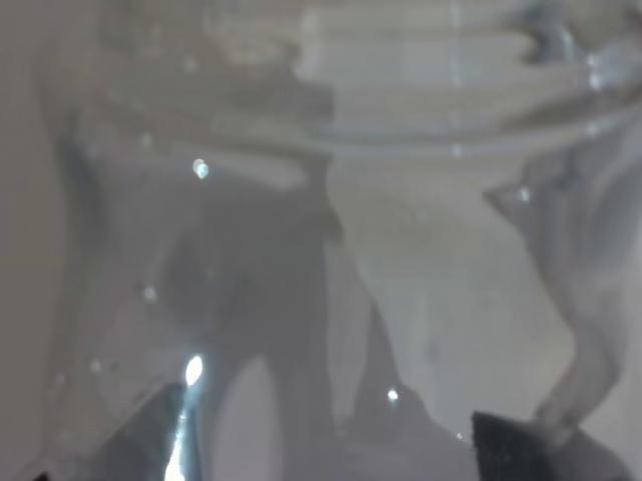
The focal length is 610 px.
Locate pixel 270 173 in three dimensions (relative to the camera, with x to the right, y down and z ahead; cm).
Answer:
(-2.1, -2.7, 26.1)

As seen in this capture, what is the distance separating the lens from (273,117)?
26.5 centimetres

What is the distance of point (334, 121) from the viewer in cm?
26.3

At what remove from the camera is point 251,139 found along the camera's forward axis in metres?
0.263

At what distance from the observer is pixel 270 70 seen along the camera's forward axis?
270 mm

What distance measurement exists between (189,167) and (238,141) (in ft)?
0.078

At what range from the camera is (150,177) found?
261 millimetres

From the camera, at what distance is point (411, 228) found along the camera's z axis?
0.816ft

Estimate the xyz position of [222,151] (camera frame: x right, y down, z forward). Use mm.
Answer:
(-42, -37, 263)

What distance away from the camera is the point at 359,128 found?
262 millimetres

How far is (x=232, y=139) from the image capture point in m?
0.264

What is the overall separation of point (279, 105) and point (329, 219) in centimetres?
5.6

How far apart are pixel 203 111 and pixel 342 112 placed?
0.201 feet

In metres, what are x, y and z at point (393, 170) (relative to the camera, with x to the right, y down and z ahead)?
(0.031, -0.028, 0.257)

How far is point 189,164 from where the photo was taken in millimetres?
262

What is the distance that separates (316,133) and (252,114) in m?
0.029

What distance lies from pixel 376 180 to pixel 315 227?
33 millimetres
